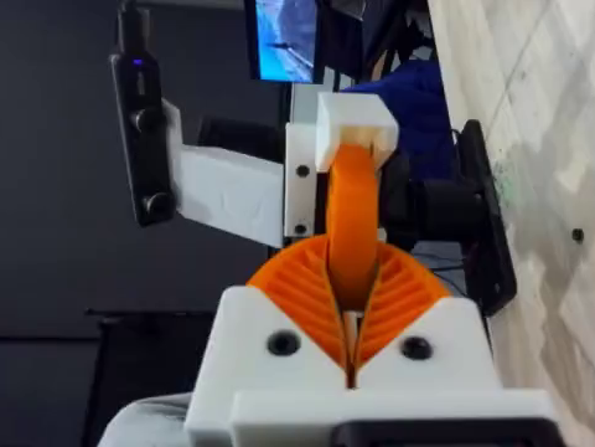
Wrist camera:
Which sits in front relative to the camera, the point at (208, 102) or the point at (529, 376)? The point at (529, 376)
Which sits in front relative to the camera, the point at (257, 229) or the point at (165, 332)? The point at (257, 229)
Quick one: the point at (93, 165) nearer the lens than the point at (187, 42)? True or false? True
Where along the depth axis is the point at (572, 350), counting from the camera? 1.0 ft
